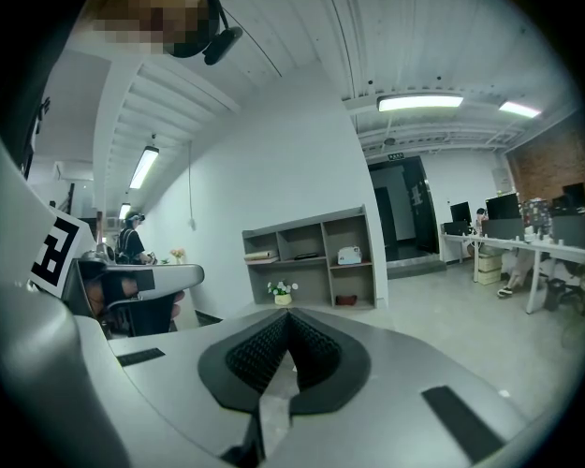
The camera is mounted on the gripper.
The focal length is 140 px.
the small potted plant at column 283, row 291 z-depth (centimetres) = 90
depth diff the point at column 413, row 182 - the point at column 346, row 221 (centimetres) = 179
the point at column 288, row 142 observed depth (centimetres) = 95
